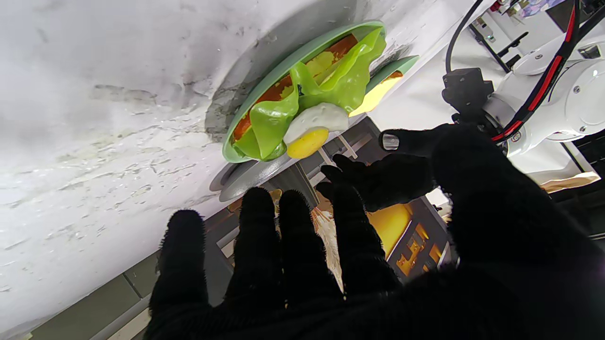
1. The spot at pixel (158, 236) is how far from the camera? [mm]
410
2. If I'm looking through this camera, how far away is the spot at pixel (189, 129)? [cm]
18.1
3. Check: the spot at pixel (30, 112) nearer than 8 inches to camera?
yes
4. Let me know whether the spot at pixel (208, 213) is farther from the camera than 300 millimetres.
yes
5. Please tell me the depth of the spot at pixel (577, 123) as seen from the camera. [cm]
26.2
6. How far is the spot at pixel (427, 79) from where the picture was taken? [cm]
181.4
